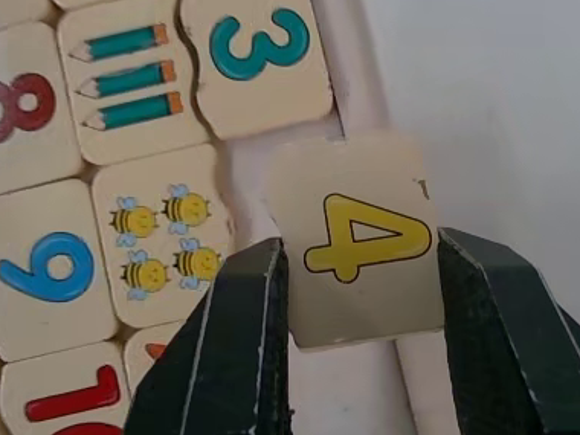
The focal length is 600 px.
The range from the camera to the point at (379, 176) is 10.0 centimeters.
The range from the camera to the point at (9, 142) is 12.8 centimeters.
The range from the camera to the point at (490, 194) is 12.5 centimeters.
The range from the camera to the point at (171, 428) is 6.1 centimeters.
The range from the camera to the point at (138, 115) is 12.7 centimeters.
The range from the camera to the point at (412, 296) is 9.3 centimeters.
